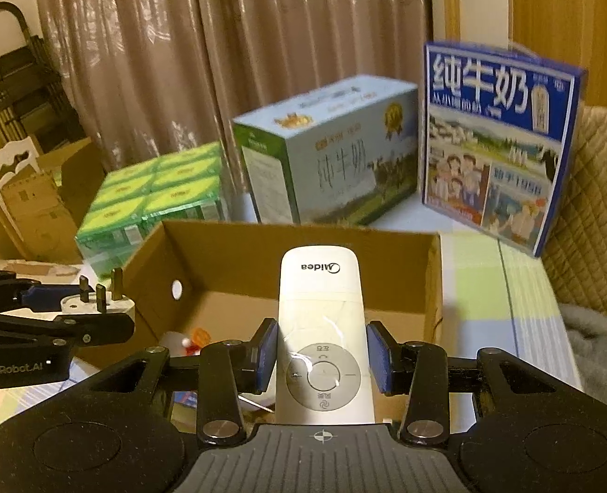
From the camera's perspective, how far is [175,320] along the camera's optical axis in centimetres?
45.1

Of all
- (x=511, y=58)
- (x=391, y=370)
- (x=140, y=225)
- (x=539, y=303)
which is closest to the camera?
(x=391, y=370)

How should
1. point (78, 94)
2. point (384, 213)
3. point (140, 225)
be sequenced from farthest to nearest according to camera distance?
point (78, 94) > point (384, 213) > point (140, 225)

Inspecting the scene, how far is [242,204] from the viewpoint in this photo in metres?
0.65

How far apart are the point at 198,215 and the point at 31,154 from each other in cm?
130.1

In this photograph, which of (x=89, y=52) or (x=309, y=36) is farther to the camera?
(x=89, y=52)

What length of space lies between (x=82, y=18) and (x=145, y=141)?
765 mm

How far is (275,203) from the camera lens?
1.562 ft

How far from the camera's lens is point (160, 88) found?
1384mm

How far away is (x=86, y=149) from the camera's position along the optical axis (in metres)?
1.04

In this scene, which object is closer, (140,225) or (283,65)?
(140,225)

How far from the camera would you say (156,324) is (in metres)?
0.41

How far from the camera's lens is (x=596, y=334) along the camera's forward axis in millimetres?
531

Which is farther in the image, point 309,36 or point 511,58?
point 309,36

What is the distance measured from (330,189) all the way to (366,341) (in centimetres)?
34.6

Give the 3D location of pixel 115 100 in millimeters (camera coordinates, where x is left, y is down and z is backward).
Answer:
(942, -714, -1444)

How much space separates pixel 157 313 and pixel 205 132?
130.6 cm

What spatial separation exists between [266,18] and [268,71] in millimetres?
224

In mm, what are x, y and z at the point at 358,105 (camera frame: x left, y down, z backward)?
(-72, -188, -435)

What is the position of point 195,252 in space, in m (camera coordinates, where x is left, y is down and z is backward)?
(0.140, 0.007, -0.439)

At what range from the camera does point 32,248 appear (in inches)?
44.26

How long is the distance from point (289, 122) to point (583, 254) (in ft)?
1.93

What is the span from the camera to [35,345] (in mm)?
113
